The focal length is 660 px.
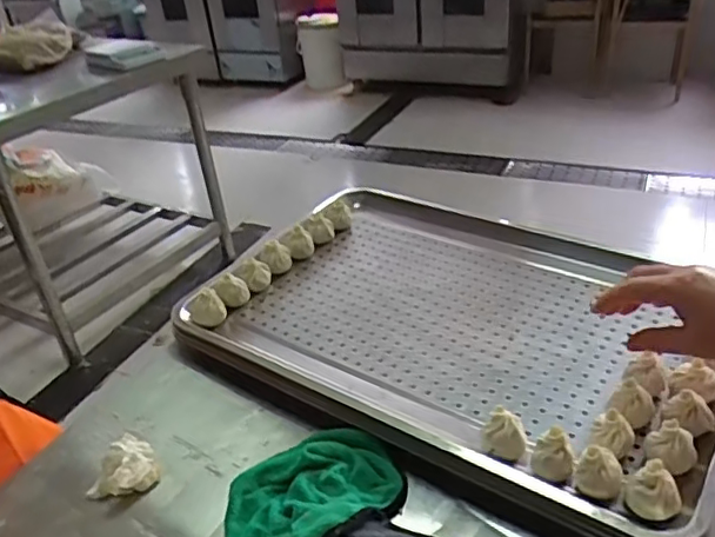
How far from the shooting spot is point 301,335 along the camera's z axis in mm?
757

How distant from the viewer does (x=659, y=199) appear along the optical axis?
2.60 m

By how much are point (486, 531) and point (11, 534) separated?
1.369 feet

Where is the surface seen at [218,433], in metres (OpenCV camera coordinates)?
(-0.143, 0.170, 0.672)

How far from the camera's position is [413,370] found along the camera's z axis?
0.69 meters

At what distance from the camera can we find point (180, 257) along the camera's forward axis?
2.37 meters

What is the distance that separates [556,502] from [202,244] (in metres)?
2.02

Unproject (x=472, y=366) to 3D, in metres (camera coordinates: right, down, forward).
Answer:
(0.120, 0.103, 0.687)

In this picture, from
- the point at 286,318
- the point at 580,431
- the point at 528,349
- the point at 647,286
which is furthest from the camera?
the point at 286,318

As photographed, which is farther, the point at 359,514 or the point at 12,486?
the point at 12,486

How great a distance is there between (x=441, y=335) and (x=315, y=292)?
179 mm

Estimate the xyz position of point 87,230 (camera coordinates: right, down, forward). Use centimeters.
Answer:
(-110.2, -15.6, 267.4)

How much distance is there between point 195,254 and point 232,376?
178.3 centimetres

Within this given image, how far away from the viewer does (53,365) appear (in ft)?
6.26

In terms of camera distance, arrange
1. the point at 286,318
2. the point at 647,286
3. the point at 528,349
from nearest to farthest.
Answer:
the point at 647,286, the point at 528,349, the point at 286,318

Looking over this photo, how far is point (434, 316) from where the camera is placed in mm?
765

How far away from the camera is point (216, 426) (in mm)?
681

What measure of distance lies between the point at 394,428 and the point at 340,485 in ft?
0.24

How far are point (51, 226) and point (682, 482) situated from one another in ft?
7.85

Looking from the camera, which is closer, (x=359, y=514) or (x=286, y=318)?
(x=359, y=514)

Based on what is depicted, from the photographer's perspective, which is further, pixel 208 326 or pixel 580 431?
pixel 208 326

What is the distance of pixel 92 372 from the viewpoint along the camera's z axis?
1.97 metres

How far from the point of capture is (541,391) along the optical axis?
649mm
